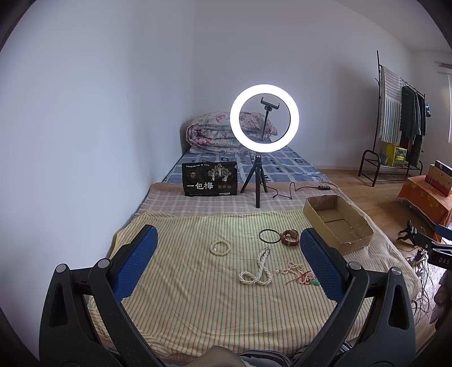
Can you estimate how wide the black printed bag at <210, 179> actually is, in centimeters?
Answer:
Looks like 14.6 cm.
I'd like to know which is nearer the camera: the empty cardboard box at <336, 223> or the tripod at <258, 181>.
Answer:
The empty cardboard box.
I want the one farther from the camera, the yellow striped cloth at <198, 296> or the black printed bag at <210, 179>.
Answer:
Probably the black printed bag.
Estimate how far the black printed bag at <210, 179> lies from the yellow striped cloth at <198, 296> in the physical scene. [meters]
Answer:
0.482 m or so.
